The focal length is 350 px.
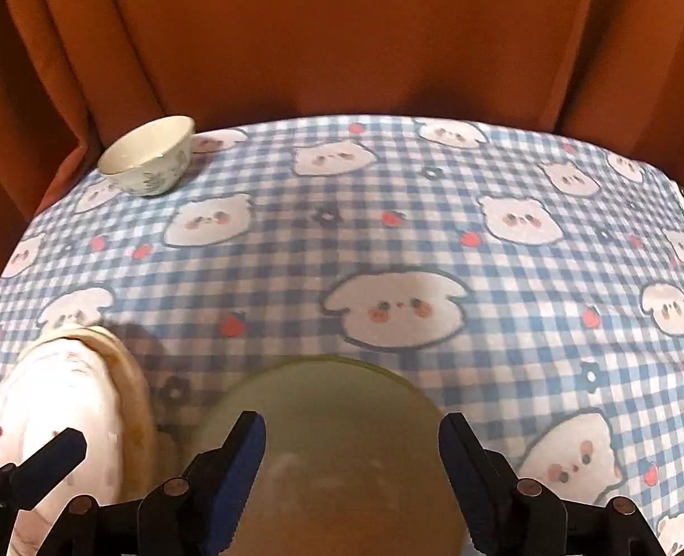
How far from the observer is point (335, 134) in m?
0.451

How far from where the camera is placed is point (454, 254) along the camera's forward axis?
31.3cm

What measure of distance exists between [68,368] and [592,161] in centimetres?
72.1

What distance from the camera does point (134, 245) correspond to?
336 mm

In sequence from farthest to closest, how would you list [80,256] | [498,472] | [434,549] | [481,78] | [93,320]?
[481,78] → [80,256] → [93,320] → [434,549] → [498,472]

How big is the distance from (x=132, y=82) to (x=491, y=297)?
0.533m

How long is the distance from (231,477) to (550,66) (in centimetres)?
57.1

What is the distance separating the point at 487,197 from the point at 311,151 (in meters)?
0.223

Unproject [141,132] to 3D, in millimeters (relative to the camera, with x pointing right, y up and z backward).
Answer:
(-264, 204, -377)

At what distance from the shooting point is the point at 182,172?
0.375 metres

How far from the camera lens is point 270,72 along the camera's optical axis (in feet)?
1.365

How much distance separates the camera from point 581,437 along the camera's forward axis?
0.202 meters

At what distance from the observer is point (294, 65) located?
0.410m

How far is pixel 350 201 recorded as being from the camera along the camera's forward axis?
1.179ft

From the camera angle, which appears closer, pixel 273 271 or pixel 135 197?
pixel 273 271

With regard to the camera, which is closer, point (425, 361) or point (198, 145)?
point (425, 361)

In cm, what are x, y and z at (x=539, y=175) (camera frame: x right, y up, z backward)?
(26.7, 15.1, -40.8)

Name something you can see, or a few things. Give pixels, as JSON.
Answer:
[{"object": "pale green plate", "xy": [336, 485]}, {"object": "orange curtain", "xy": [324, 30]}]
